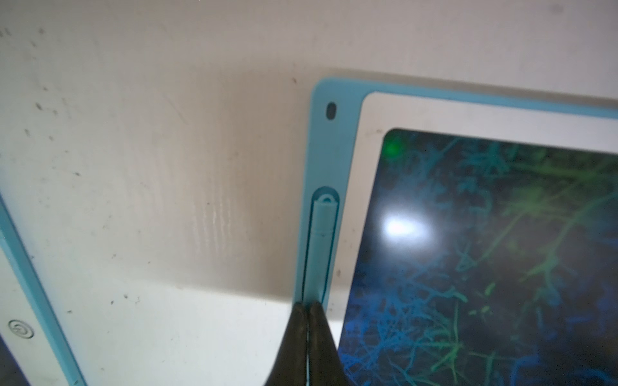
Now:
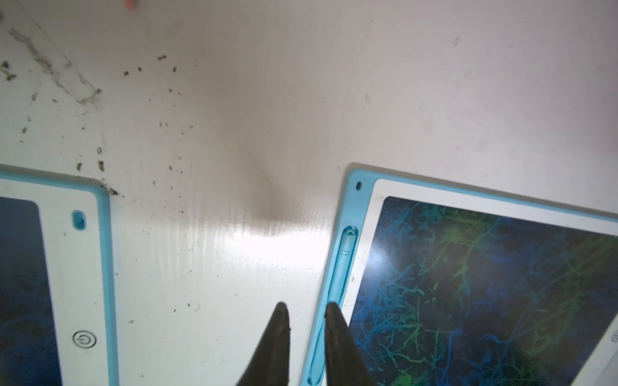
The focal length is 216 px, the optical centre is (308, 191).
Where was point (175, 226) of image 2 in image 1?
[74, 194]
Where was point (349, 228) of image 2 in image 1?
[322, 191]
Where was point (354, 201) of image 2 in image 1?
[326, 141]
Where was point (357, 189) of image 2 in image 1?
[329, 118]
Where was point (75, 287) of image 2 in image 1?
out of view
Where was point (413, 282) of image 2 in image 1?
[447, 282]
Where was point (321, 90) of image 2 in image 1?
out of view
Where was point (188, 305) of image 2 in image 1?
[125, 297]
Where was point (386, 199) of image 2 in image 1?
[389, 134]
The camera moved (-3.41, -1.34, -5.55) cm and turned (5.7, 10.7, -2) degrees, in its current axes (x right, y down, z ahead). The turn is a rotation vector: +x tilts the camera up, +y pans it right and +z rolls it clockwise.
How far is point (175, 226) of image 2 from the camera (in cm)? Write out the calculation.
Same point in image 1: (74, 194)
Lens distortion: small
Without the rotation = (74, 194) rotated by (-5.7, -10.7, 2) degrees = (-40, 208)
Parallax in x = -40 - 175 = -215 px
Pixels from centre = -40 - 308 = -348 px
Depth = (focal length * move right - pixels from centre * move ahead) / parallax = (216 * (-3.41) - (-348) * (-5.55)) / (-215) = (-736.56 - 1931.4) / (-215) = -2667.96 / (-215) = 12.4 cm
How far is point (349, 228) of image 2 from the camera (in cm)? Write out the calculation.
Same point in image 1: (322, 191)
Lens distortion: small
Without the rotation = (322, 191) rotated by (-5.7, -10.7, 2) degrees = (281, 212)
Parallax in x = 281 - 349 = -68 px
Pixels from centre = 281 - 308 = -27 px
Depth = (focal length * move right - pixels from centre * move ahead) / parallax = (216 * (-3.41) - (-27) * (-5.55)) / (-68) = (-736.56 - 149.85) / (-68) = -886.41 / (-68) = 13.0 cm
